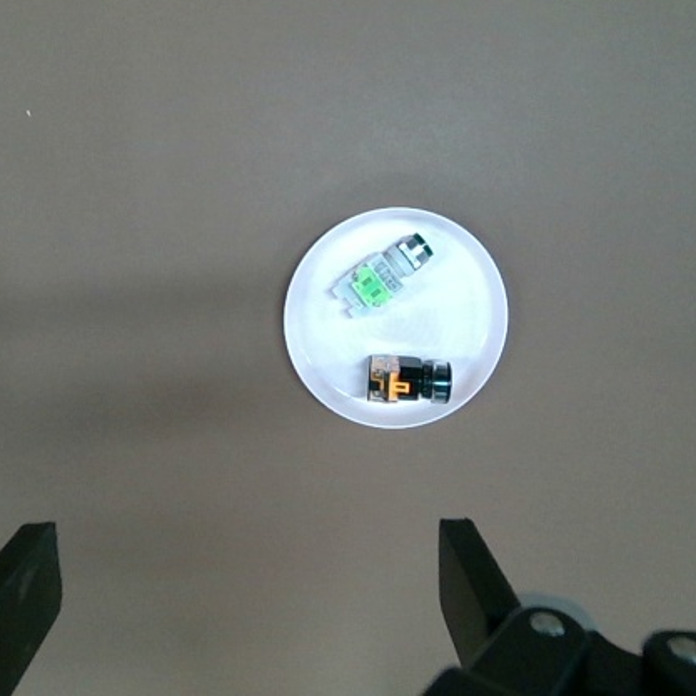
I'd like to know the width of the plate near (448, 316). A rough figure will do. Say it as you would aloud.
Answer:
eighteen centimetres
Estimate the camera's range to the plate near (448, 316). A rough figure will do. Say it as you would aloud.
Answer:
fifty-four centimetres
